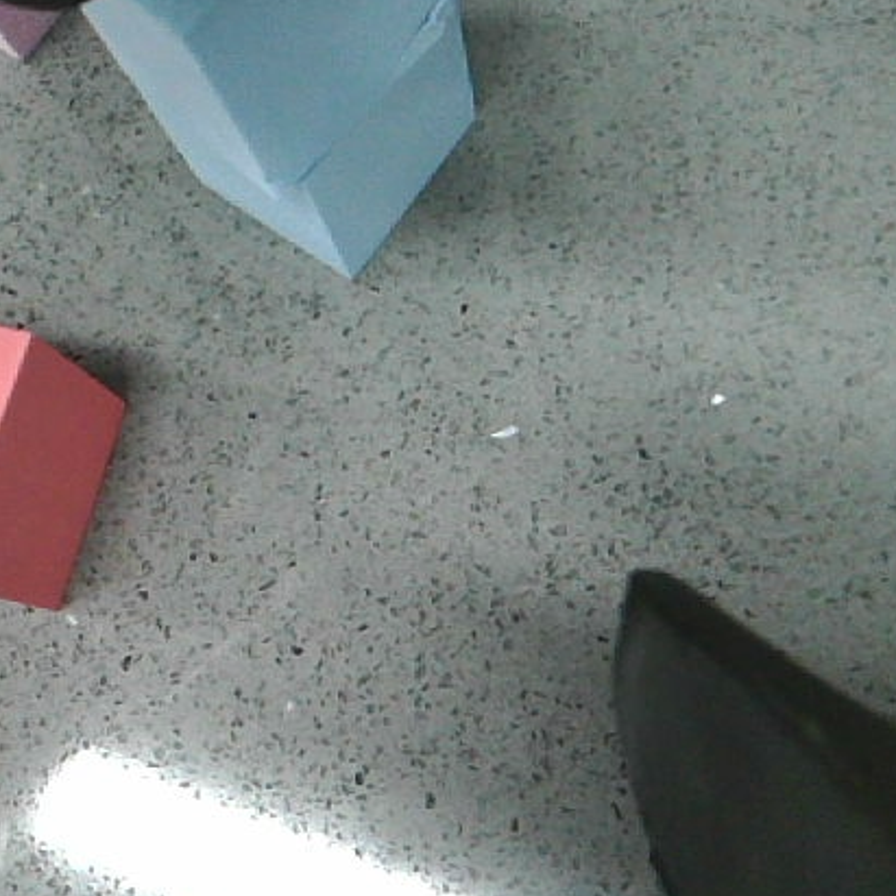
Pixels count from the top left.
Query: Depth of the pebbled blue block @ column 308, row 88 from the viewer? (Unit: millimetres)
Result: Approximately 229 millimetres
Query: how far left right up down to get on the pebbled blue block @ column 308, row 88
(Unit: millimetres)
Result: Left: 0 millimetres, up: 47 millimetres
